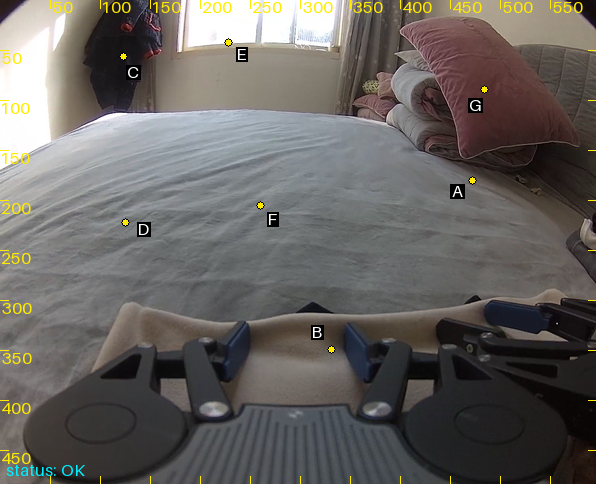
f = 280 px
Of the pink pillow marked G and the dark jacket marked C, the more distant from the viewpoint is the dark jacket.
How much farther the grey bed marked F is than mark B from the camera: seven inches.
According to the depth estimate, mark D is ten inches from the camera.
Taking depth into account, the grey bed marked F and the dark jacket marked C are eighty-three inches apart.
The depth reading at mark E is sixty-nine inches.
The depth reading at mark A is twenty-one inches.
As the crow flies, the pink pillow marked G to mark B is thirty inches.
